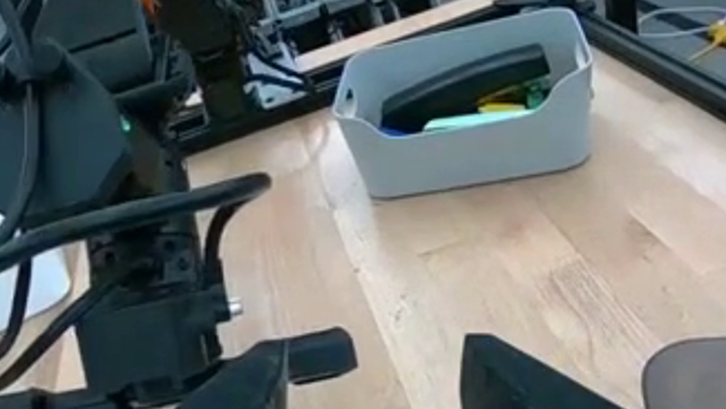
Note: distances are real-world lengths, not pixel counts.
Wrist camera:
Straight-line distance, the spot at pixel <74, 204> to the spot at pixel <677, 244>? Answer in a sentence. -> I get 14.5 inches.
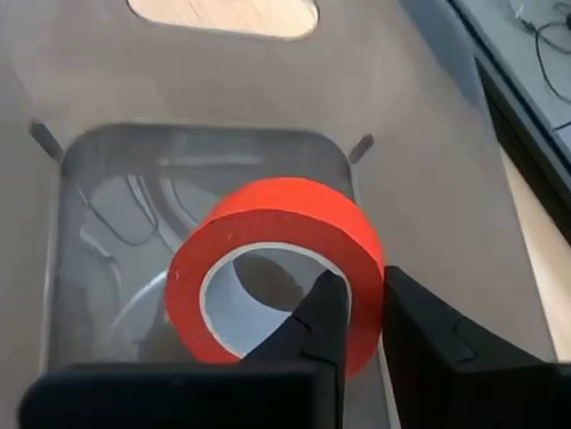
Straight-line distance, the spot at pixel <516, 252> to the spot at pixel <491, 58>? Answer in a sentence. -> I get 4.3 inches.
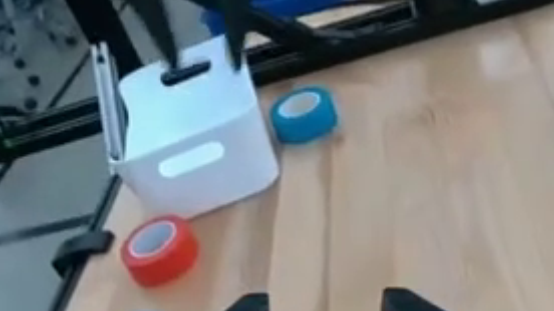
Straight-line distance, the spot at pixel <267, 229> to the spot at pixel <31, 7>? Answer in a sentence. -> I get 152.6 inches.
